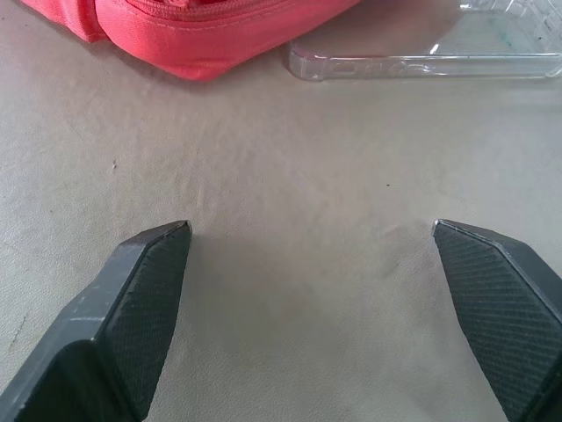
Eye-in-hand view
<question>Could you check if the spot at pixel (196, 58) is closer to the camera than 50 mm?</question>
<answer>No</answer>
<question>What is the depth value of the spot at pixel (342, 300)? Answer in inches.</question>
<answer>About 3.9 in</answer>
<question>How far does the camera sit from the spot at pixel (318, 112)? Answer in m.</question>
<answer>About 0.129 m</answer>
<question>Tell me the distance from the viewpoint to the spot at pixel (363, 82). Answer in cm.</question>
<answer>About 13.9 cm</answer>
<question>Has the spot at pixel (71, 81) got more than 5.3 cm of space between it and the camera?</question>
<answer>Yes</answer>
